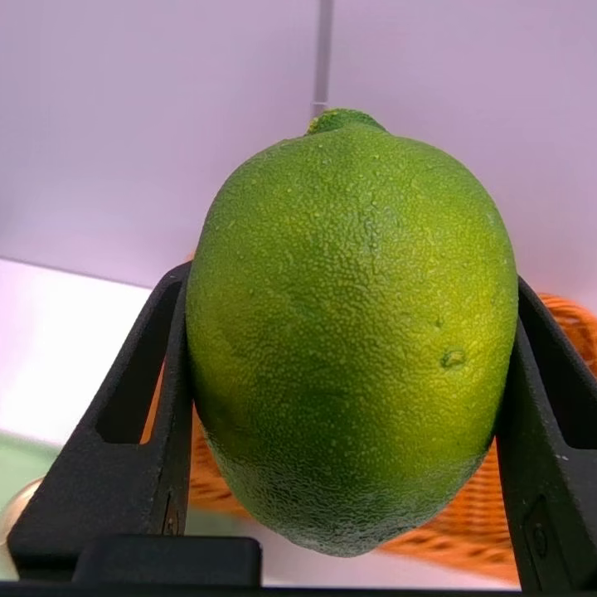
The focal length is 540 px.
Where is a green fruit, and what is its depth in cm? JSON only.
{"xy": [355, 293], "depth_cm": 8.6}
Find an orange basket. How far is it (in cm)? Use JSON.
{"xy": [473, 515], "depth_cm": 35.7}
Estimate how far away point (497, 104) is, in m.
0.291
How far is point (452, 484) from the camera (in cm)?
10.1
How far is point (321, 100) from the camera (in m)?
0.313
